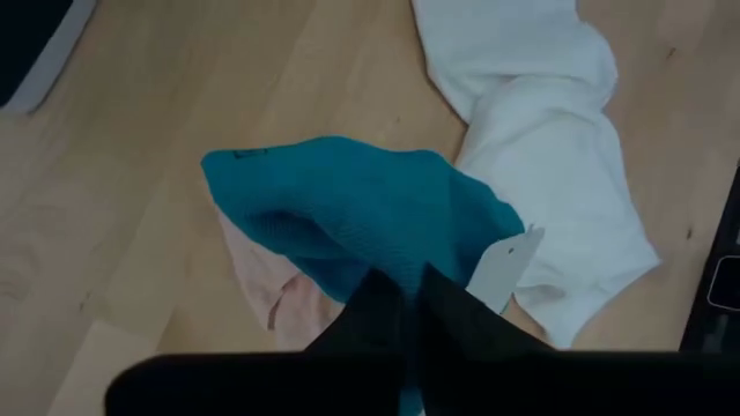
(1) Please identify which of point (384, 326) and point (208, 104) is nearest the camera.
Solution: point (384, 326)
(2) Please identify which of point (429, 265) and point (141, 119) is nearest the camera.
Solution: point (429, 265)
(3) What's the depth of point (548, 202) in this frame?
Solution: about 10.0 inches
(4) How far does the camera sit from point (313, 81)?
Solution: about 10.2 inches
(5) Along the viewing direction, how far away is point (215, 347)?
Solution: about 9.5 inches
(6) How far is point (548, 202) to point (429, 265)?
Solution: about 7.3 inches
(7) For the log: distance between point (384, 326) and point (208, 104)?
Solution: about 9.1 inches
